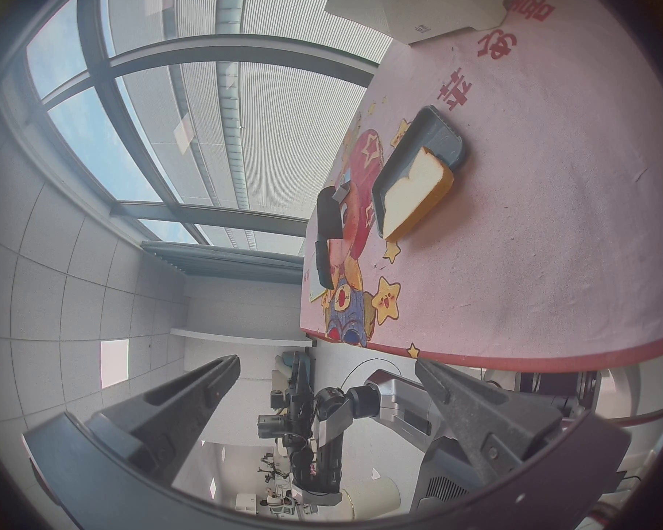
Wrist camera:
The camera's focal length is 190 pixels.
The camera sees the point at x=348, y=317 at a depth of 14.1 inches.
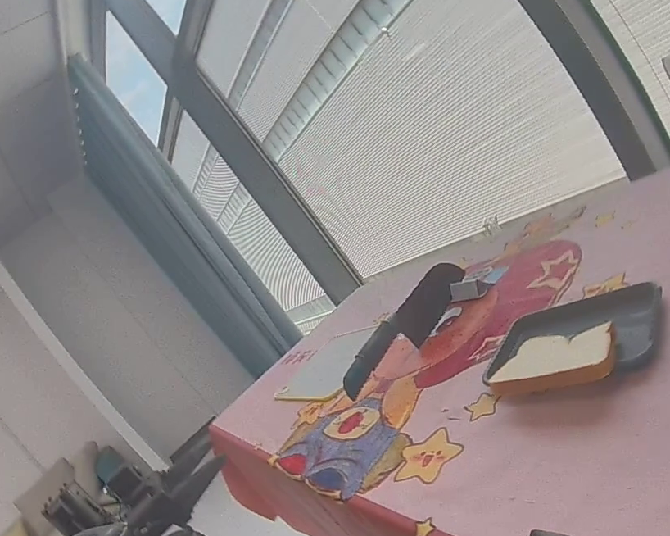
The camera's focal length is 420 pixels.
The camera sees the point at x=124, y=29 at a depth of 73.3 inches.
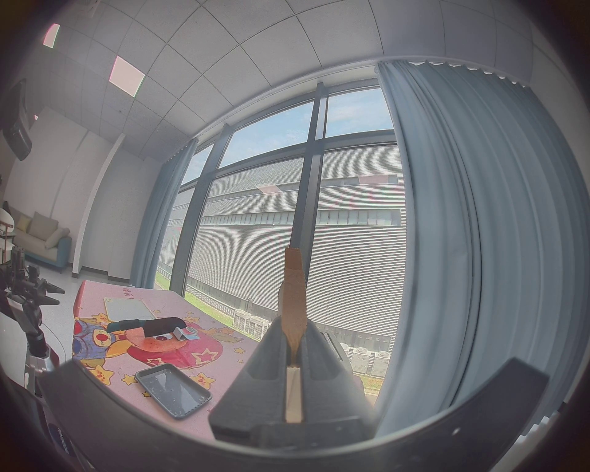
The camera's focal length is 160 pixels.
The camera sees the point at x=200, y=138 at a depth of 86.6 inches.
